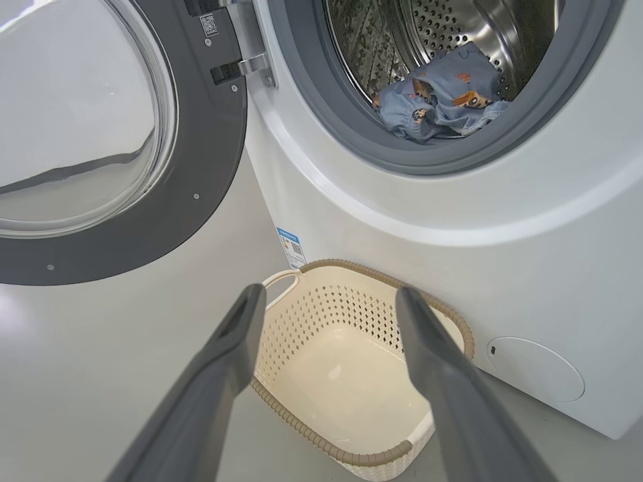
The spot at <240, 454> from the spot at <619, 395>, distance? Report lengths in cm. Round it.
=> 44 centimeters
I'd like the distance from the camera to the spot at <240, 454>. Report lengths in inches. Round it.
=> 17 inches
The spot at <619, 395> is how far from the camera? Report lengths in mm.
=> 306 millimeters
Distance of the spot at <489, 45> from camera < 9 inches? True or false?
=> false
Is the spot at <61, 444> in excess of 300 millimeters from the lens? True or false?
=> true
